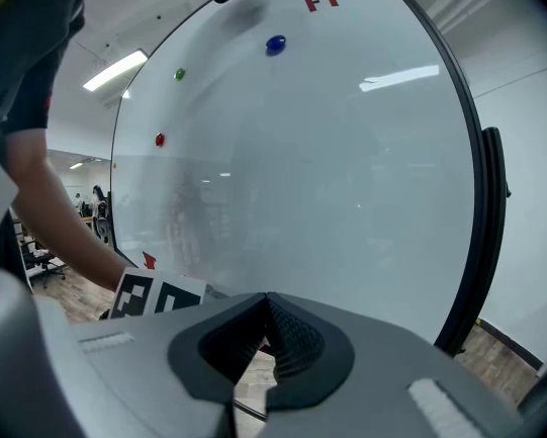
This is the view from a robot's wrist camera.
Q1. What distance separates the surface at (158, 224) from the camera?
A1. The depth is 308mm.

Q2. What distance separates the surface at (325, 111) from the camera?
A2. The depth is 139mm.

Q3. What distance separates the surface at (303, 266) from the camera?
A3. The depth is 170mm.

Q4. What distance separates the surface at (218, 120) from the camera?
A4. The depth is 197mm.

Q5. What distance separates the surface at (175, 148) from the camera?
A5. The depth is 250mm.

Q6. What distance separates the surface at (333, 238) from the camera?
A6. The depth is 153mm.

